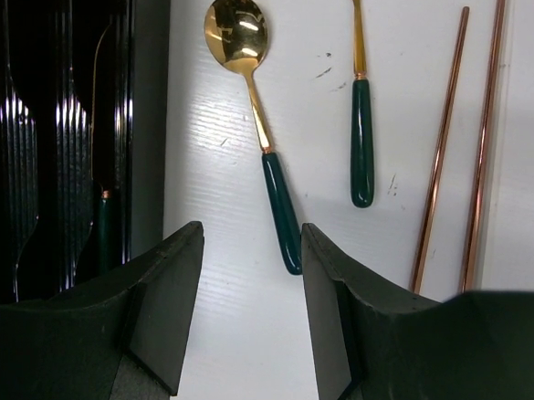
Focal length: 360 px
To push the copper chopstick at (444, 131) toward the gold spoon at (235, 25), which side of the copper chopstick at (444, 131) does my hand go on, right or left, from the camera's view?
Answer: right
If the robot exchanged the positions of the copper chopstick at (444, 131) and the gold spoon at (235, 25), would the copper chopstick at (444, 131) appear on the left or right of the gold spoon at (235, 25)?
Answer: left
